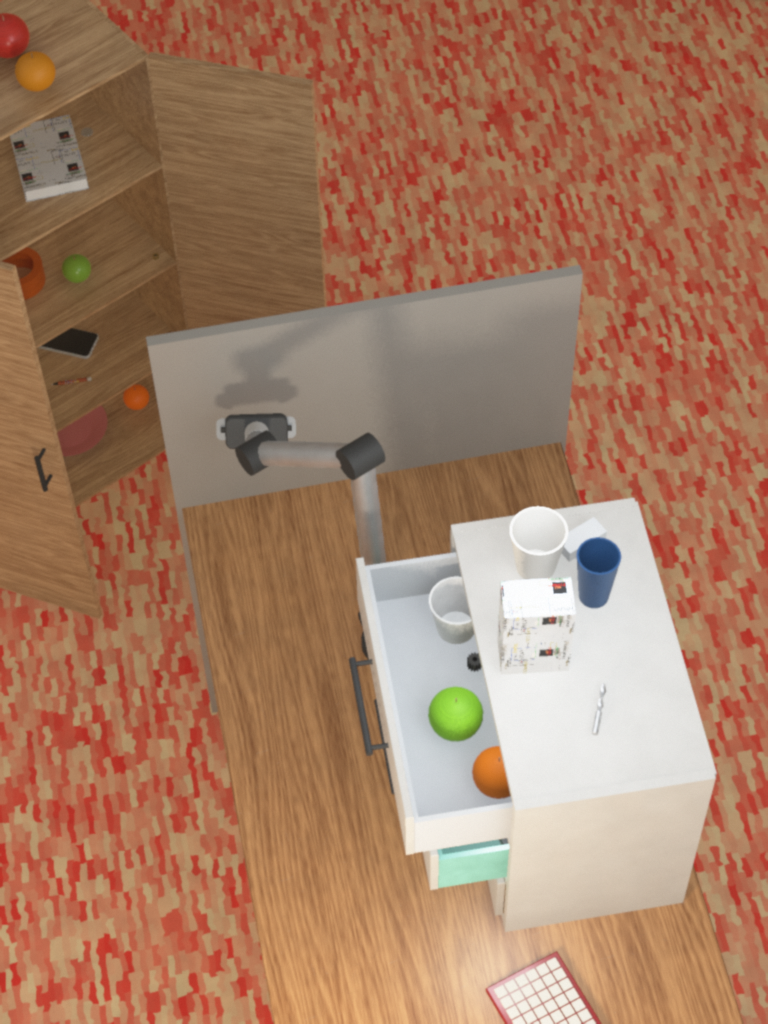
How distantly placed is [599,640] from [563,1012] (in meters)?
0.596

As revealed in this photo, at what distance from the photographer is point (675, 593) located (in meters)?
4.500

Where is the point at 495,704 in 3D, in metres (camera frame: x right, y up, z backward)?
(0.163, -0.282, -2.974)

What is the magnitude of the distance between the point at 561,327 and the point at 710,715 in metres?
1.182

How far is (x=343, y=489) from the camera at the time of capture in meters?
3.730

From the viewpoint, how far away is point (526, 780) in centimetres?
290.4

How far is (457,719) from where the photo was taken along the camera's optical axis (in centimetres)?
303.8

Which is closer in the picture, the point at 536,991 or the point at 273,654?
the point at 536,991

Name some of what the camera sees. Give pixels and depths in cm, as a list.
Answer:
- cup (537, 542): 310.8 cm

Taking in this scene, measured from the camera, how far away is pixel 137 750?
430.0 cm

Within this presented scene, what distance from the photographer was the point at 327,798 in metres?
3.377

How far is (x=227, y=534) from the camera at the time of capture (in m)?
3.678

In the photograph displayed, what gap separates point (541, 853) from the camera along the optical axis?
9.885 feet

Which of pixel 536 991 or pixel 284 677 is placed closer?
pixel 536 991

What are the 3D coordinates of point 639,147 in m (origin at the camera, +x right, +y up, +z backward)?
(0.663, 0.946, -5.269)

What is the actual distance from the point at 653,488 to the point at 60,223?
1.517 meters

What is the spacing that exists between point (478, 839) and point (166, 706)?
1494 mm

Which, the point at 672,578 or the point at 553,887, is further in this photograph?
the point at 672,578
